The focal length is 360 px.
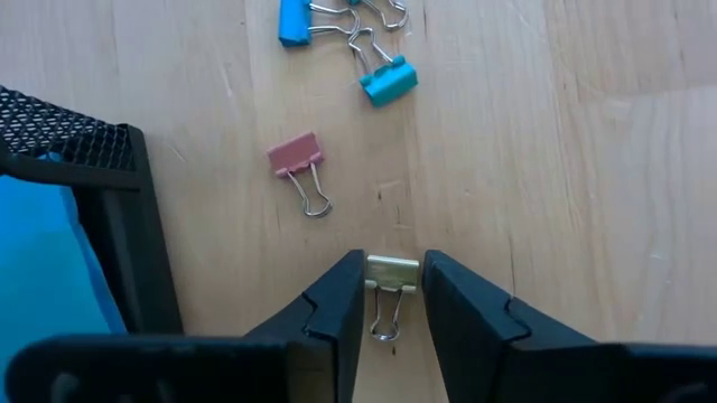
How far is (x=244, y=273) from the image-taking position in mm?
108

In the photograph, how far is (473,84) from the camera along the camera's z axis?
0.105 m

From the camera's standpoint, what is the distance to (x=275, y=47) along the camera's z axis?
111 mm

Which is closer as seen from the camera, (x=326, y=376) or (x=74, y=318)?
(x=326, y=376)

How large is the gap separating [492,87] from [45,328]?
0.148 m

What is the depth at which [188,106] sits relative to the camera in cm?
11.3

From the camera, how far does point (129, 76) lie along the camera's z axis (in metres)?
0.115

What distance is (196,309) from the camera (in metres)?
0.108

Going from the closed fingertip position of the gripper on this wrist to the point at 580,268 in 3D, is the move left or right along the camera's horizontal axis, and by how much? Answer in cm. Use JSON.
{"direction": "right", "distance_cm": 5.0}

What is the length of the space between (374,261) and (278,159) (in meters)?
0.041

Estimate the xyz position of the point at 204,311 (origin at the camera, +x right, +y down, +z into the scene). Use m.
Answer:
(-0.047, 0.032, 0.108)

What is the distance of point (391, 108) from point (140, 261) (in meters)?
0.086

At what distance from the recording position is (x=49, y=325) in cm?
10.5

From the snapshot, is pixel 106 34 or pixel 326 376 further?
pixel 106 34

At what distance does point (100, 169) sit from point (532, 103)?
11.7cm

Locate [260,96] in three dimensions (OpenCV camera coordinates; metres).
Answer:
(-0.031, -0.033, 0.111)

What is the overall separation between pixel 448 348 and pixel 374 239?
36 mm

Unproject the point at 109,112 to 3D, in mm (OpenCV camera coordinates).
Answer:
(-81, -30, 115)

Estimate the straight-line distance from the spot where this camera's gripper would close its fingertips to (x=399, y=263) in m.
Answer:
0.008

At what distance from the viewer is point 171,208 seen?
0.364 feet

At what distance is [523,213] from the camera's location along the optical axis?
0.102 m

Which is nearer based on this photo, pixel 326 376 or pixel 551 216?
pixel 326 376

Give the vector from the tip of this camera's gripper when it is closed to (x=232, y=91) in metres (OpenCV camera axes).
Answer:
(-0.050, -0.054, 0.002)

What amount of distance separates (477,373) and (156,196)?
0.102 meters
